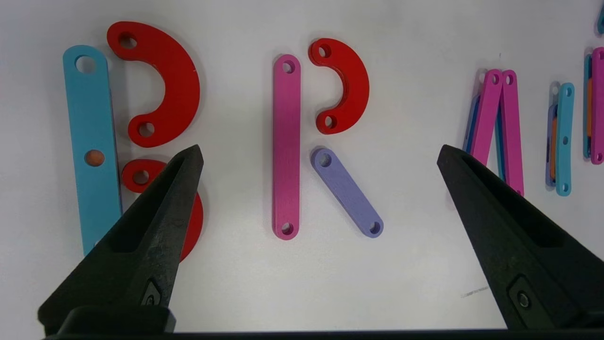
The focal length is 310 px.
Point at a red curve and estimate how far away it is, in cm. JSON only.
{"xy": [357, 87], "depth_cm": 23.0}
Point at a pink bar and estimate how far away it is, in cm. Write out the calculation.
Position in the image: (286, 146)
Endpoints: (285, 240), (286, 54)
Size in pixels = √((286 − 285)² + (240 − 54)²) = 186 px
Real size ≈ 13.0 cm
Distance = focal length × real size / size in pixels = 310 × 13.0 / 186 = 21.7 cm
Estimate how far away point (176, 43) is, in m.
0.18
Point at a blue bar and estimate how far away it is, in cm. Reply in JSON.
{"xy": [92, 146], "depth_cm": 16.8}
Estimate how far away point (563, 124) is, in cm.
31.5
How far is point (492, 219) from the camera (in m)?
0.09
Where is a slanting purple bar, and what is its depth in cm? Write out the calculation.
Position in the image: (348, 192)
Endpoints: (337, 199), (357, 185)
Size in pixels = √((357 − 337)² + (199 − 185)²) = 24 px
Real size ≈ 1.9 cm
Distance = focal length × real size / size in pixels = 310 × 1.9 / 24 = 24.5 cm
